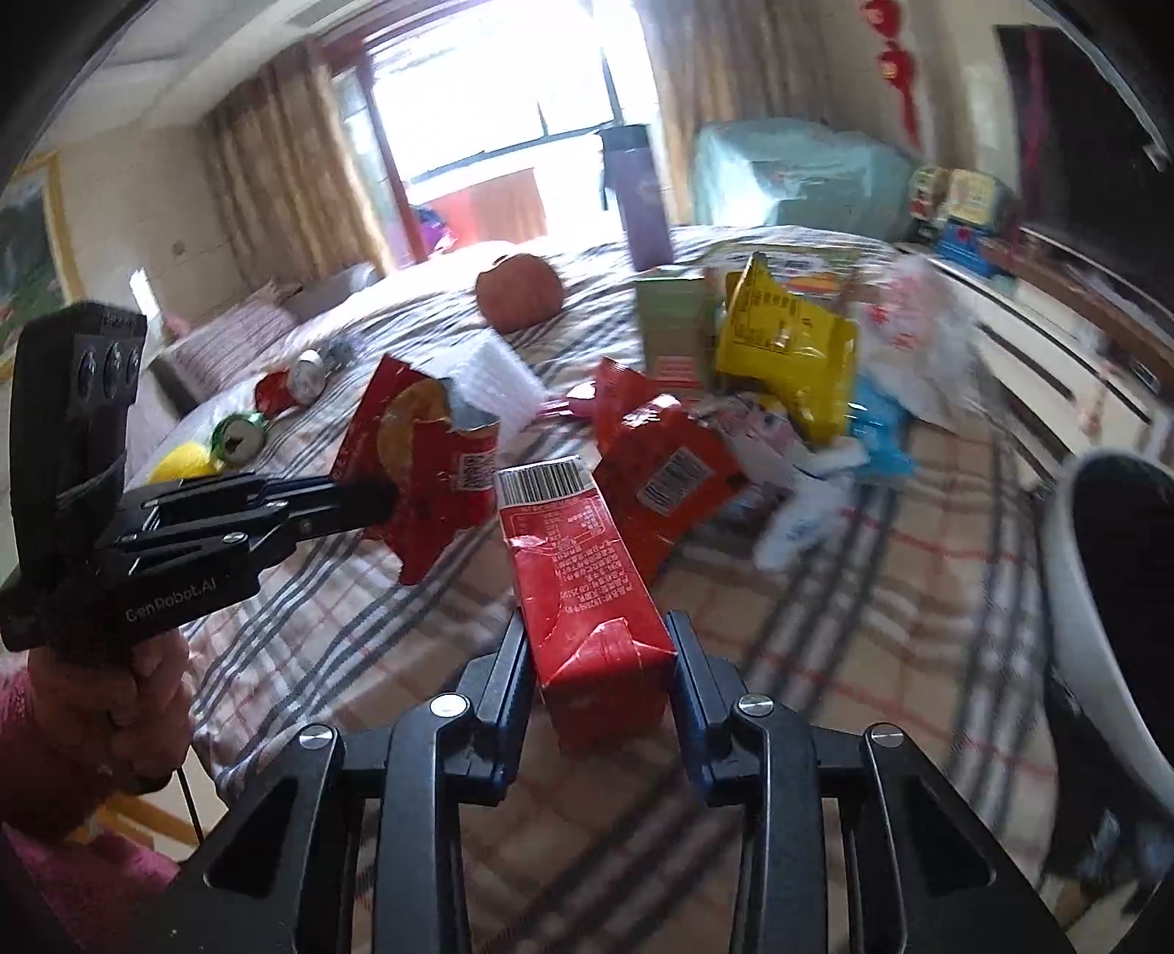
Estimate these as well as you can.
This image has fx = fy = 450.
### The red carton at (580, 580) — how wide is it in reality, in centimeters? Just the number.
3.1

